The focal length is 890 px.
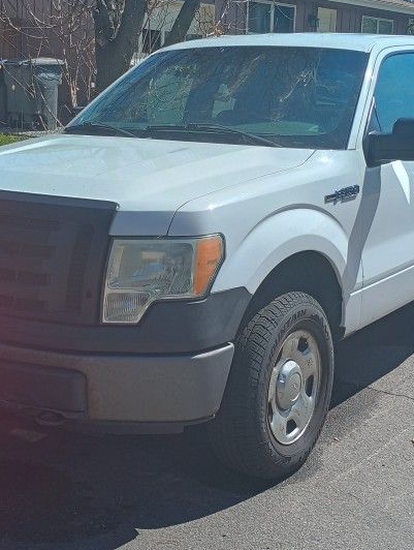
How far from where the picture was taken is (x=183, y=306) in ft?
11.0

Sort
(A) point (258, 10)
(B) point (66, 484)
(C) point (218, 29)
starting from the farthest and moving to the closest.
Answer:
1. (A) point (258, 10)
2. (C) point (218, 29)
3. (B) point (66, 484)

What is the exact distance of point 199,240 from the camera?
3337 millimetres

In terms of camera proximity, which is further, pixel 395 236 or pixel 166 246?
pixel 395 236

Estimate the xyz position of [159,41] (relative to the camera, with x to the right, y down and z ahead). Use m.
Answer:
(-0.70, -3.45, 12.96)

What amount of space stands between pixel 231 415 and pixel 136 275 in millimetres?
735

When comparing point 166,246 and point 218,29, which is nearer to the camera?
point 166,246

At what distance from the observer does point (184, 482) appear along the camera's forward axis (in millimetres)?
4067

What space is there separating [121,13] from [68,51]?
3160mm

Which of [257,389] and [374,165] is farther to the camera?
[374,165]

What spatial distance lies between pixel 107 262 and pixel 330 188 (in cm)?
124

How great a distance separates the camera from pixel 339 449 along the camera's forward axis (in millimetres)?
4369

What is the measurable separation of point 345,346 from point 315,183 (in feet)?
7.30

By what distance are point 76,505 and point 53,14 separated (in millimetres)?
7694

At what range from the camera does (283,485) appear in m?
4.01

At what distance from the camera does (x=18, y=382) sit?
3412 millimetres

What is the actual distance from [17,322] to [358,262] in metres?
1.76

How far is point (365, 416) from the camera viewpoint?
477 cm

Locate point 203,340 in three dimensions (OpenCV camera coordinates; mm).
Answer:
(-12, 245, 3387)

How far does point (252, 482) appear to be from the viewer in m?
3.95

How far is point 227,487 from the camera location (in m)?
3.98

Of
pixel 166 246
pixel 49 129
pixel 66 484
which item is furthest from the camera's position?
pixel 49 129

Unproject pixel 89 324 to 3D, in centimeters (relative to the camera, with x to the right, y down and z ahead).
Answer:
(-44, 18, 337)
